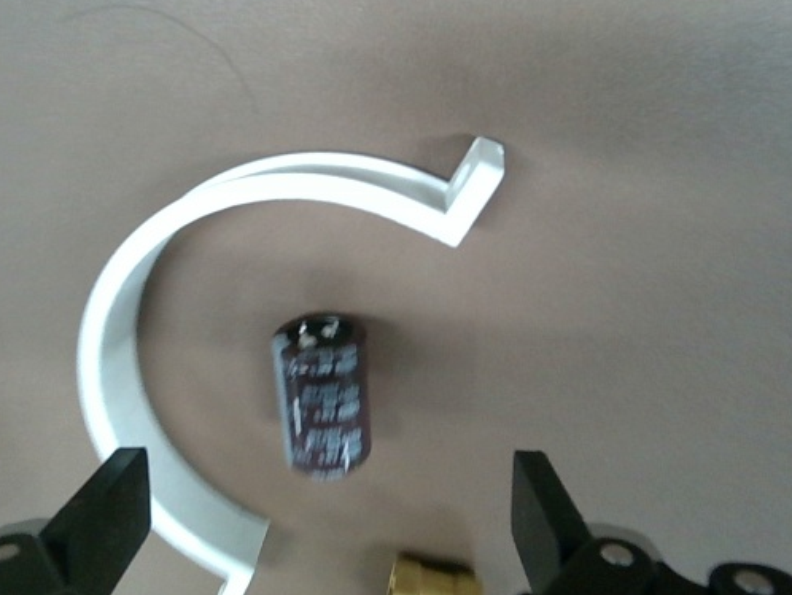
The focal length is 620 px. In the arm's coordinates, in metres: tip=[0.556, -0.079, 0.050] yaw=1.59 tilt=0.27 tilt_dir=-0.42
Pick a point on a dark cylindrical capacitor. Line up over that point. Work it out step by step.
Dark cylindrical capacitor: pixel (320, 361)
Spot straight below the gripper: (347, 417)
Gap right in the picture ≈ -0.008 m
Gap up in the picture ≈ 0.019 m
Picture right, in the arm's axes = (cos(yaw), sin(yaw)) = (cos(1.59), sin(1.59)) = (-0.019, 1.000)
Picture up, in the arm's axes = (-sin(yaw), cos(yaw)) = (-1.000, -0.019)
Move = gap right × picture right + gap up × picture up = -0.008 × (-0.019, 1.000) + 0.019 × (-1.000, -0.019) = (-0.019, -0.008) m
Goal = tip + move = (0.556, -0.079) + (-0.019, -0.008) = (0.537, -0.087) m
Length of the move = √((-0.019)² + (-0.008)²) = 0.021 m
Lined up to begin with (within 0.02 m)? 0.021 ≥ 0.02, so no
